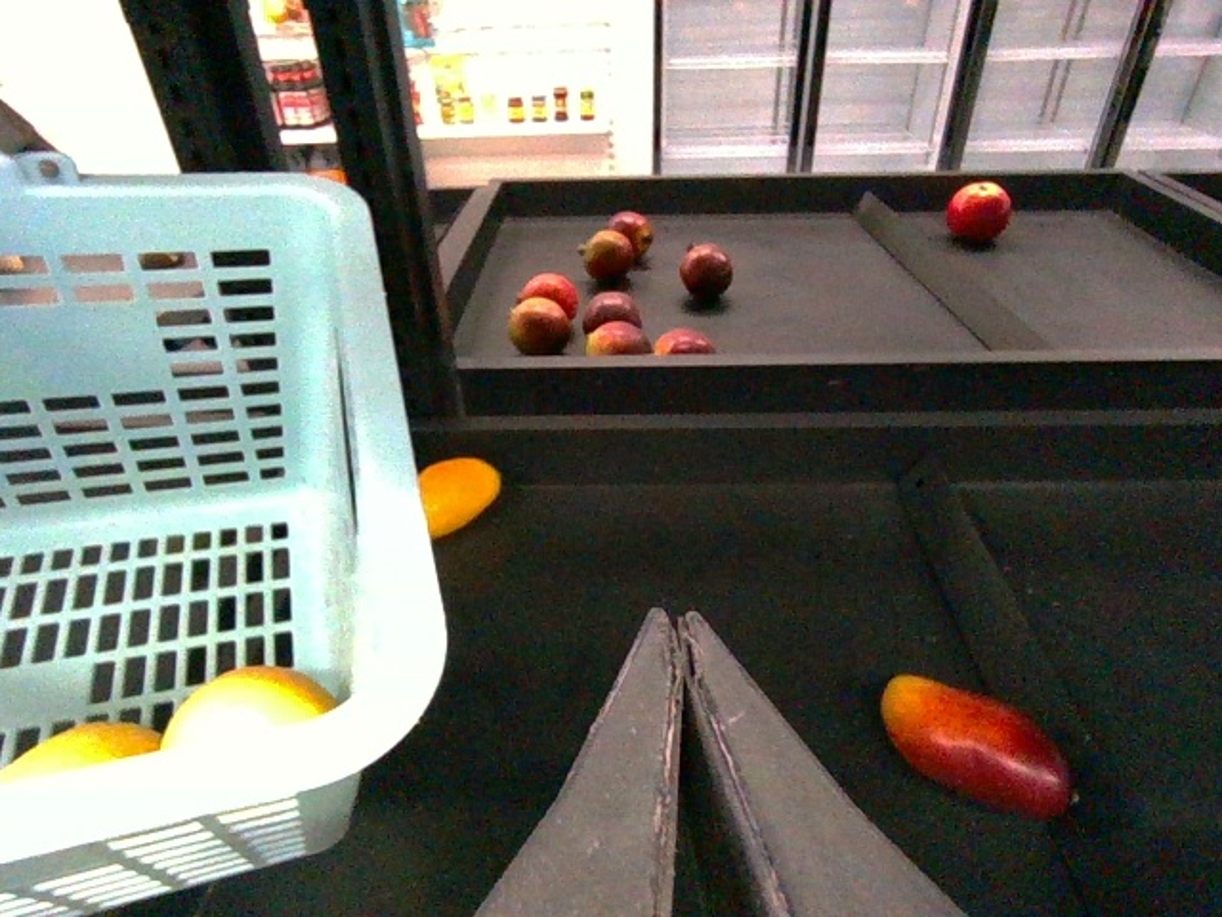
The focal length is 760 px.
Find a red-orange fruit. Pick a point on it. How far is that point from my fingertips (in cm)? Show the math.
Where the fingertips would meet: at (671, 639), depth ≈ 10.0 cm
Red-orange fruit: at (974, 747), depth ≈ 48.3 cm
Forward = object depth - fingertip depth = 48.3 - 10.0 = 38.3 cm
Right of the fingertips ≈ 22.4 cm
Down from the fingertips ≈ 15.7 cm
Total distance = √(forward² + right² + down²) = √(38.3² + 22.4² + 15.7²) = 47.1 cm
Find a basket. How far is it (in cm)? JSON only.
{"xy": [193, 480], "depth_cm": 42.2}
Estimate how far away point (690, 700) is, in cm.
8.6
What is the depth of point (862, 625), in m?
0.624
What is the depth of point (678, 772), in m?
0.097
